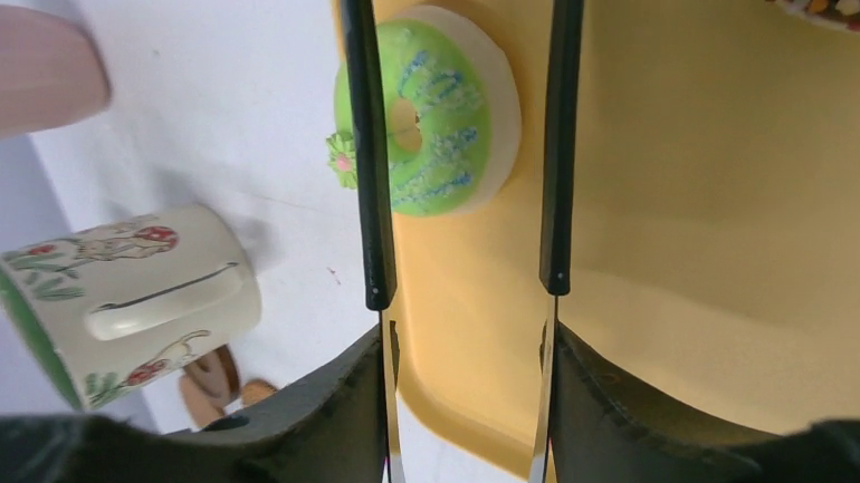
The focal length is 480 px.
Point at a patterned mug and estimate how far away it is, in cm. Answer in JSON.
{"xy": [130, 272], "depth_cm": 26.9}
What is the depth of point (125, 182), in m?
0.395
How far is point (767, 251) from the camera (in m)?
0.132
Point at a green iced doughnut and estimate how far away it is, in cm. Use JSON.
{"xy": [451, 105], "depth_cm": 13.9}
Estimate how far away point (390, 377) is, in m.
0.131
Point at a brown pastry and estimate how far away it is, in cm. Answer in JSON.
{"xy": [211, 370], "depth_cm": 42.6}
